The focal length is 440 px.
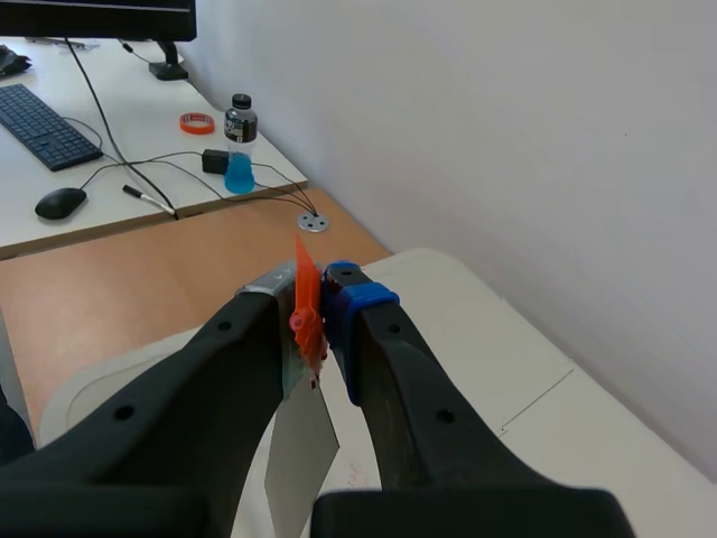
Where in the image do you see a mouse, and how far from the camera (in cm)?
(59, 202), 84.7 cm

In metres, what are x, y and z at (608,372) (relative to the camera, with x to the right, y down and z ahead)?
(0.373, 0.162, 0.664)

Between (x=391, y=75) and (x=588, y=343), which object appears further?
(x=391, y=75)

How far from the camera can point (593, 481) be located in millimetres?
441

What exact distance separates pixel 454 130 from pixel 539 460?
0.529 meters

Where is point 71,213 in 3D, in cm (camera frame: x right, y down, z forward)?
(-58.4, -10.6, 86.1)

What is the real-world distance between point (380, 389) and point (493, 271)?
2.401ft

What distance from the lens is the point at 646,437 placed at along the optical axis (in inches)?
19.48

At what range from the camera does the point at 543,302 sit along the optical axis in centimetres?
71.7

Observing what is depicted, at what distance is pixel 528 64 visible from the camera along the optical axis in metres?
0.616

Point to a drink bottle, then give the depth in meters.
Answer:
[238, 157], 0.995 meters

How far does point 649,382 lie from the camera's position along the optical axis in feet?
2.031

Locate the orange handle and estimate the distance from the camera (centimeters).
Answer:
(305, 308), 11.2 centimeters

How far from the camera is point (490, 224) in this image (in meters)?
0.754

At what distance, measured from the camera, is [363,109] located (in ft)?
2.989

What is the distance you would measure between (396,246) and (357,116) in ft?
0.949

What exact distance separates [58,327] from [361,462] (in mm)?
570

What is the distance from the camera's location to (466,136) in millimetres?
736

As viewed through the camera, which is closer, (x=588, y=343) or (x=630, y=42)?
(x=630, y=42)

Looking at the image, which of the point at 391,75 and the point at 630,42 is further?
the point at 391,75

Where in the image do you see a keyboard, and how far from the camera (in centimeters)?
(45,124), 103.6 centimeters

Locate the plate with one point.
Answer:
(300, 450)
